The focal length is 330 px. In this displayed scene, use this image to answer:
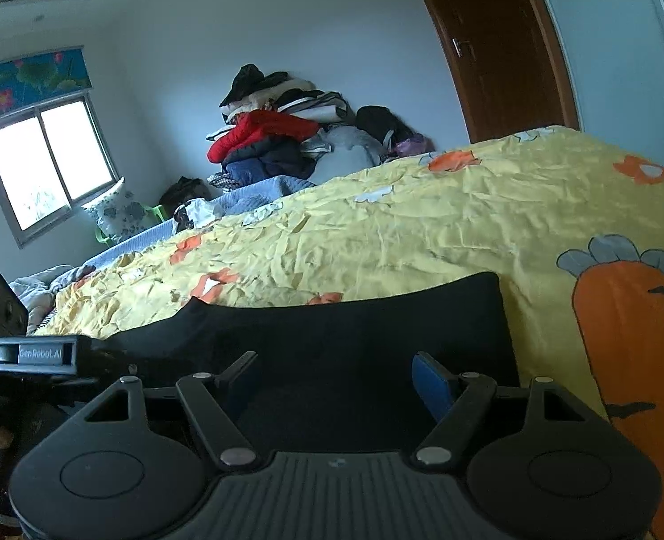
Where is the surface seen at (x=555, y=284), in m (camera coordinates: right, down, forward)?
(0.150, 0.009, 0.188)

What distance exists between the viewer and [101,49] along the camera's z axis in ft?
7.089

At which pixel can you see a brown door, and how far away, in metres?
(497,57), 1.781 metres

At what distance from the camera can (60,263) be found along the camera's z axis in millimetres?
1811

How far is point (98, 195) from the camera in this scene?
2236 mm

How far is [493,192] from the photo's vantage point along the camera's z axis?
35.5cm

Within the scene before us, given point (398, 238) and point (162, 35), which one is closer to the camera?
point (398, 238)

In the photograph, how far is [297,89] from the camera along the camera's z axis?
2.058 m

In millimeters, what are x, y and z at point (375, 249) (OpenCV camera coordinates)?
(45, -21, 344)

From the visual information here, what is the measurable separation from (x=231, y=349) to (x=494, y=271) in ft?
0.710

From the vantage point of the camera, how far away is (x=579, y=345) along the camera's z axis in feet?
0.468

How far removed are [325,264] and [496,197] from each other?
0.208 meters

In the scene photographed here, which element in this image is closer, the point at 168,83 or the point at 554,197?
the point at 554,197

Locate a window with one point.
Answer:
[47, 169]

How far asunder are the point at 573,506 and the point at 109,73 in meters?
3.728

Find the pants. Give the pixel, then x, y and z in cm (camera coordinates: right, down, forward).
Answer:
(341, 329), at (0.7, 4.2, 23.6)

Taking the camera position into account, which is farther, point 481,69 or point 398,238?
point 481,69

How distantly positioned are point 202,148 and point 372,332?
2997mm

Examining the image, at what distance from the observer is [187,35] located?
217.9 centimetres

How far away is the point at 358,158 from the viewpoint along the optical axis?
189.3 centimetres
